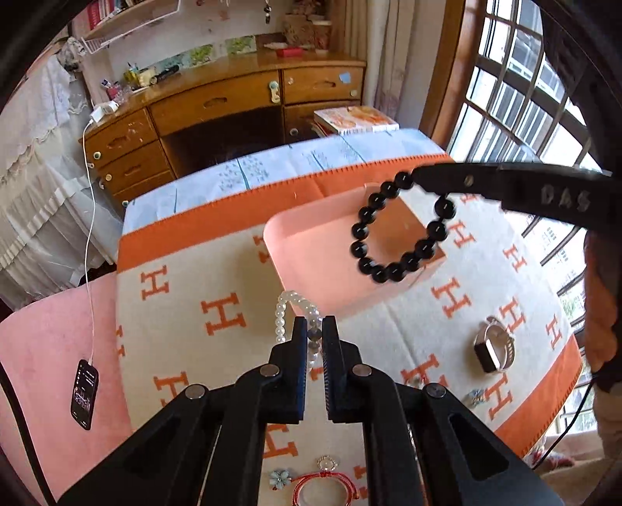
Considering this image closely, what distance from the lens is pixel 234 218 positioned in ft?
1.062

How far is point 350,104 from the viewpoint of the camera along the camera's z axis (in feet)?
2.729

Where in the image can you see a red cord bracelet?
(322, 486)

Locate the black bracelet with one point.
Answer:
[400,230]

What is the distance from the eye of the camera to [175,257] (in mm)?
292

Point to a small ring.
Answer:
(326,463)

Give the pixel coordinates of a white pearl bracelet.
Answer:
[281, 307]

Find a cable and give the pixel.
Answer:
(91,324)

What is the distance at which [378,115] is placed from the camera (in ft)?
2.319

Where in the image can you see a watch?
(494,346)

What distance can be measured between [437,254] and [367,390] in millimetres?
218

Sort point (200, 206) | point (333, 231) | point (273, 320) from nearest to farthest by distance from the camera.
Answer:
point (273, 320)
point (333, 231)
point (200, 206)

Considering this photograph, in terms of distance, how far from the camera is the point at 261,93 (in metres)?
0.697

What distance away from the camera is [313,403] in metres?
0.207

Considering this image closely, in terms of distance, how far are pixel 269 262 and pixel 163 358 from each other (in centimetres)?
17.6

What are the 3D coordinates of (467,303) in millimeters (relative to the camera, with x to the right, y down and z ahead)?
(201, 50, 255)

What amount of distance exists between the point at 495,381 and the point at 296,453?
246 mm

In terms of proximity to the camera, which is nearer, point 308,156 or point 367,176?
point 367,176

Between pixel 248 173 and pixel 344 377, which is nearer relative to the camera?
pixel 344 377

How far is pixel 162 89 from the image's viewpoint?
1.955ft

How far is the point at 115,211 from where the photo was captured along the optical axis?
88.7 cm

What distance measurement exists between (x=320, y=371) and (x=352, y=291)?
9.6 cm

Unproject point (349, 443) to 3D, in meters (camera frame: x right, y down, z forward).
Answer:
(0.039, 0.175, 0.185)
